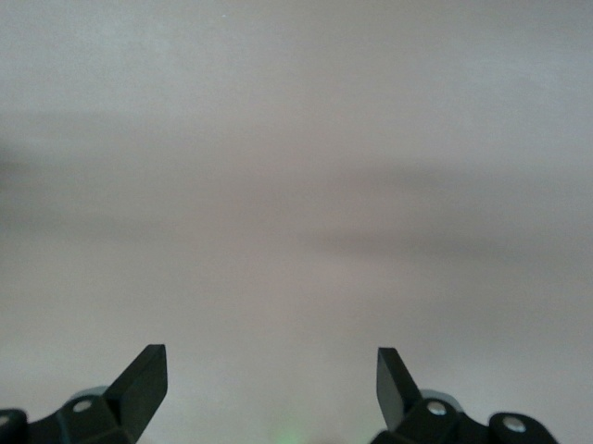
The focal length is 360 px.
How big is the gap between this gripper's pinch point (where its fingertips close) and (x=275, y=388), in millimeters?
509

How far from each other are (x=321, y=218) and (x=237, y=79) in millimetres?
217

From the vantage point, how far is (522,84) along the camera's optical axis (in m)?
0.454

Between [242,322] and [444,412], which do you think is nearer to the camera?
[444,412]

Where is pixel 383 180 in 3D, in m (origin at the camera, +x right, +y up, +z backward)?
(0.116, 0.059, -0.496)

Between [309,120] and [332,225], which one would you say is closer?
[309,120]

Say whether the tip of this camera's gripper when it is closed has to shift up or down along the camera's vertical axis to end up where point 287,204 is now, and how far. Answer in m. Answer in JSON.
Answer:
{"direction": "up", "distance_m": 0.086}

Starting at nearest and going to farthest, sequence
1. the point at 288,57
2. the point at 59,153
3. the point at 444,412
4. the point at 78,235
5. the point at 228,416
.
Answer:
the point at 444,412 < the point at 288,57 < the point at 59,153 < the point at 78,235 < the point at 228,416

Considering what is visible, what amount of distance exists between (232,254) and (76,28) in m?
0.349

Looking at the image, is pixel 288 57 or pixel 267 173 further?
pixel 267 173

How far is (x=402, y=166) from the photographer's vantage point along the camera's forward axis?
490 millimetres

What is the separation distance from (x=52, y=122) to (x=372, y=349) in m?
0.577

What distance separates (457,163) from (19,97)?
0.585 metres

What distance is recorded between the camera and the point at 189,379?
2.009 feet

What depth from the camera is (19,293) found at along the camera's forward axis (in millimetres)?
557

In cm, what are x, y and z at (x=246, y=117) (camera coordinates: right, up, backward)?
(-6.8, 13.9, -46.8)

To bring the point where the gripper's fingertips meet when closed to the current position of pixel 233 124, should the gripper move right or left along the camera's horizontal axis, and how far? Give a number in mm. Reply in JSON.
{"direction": "left", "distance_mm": 75}

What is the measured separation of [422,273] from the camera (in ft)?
1.783

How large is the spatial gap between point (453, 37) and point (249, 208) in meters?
0.341

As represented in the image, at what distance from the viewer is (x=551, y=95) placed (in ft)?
1.503

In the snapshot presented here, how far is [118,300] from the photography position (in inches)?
22.04

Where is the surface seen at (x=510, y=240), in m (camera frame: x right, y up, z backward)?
(0.312, -0.025, -0.525)

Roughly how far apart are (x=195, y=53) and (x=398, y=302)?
457mm

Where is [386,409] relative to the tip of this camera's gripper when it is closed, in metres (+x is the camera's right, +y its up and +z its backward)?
(0.043, -0.008, 0.035)

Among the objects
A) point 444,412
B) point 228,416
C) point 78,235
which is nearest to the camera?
point 444,412

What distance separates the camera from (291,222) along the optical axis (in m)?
0.517

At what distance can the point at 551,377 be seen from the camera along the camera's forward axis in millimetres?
609
